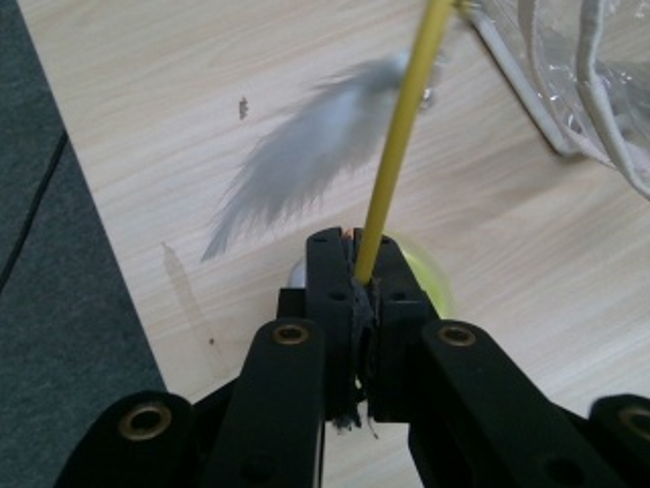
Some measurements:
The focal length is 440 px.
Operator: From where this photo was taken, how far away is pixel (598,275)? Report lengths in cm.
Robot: about 28.4 centimeters
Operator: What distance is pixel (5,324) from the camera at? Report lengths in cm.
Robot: about 84.0 centimeters
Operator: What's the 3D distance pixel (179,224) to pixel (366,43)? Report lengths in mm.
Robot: about 178 millimeters
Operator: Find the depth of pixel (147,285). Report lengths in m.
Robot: about 0.266 meters
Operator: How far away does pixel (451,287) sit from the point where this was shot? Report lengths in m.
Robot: about 0.277 meters
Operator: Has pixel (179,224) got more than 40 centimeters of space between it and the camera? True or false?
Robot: false
